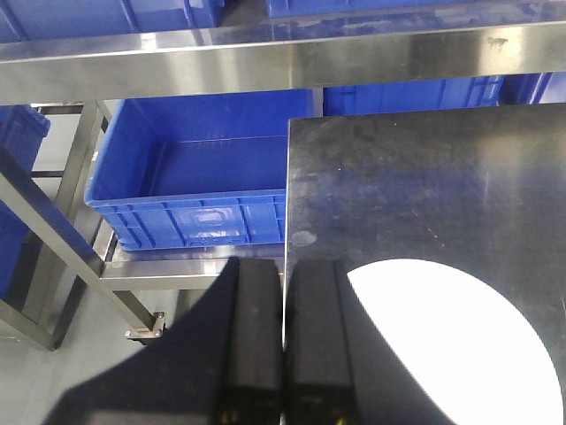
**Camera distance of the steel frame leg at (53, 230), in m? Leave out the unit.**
0.749

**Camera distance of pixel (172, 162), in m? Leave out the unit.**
1.106

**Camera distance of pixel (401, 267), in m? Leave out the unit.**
0.344

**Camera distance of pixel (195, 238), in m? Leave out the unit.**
0.909

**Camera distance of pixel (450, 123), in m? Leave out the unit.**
0.491

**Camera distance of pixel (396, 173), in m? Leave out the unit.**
0.456

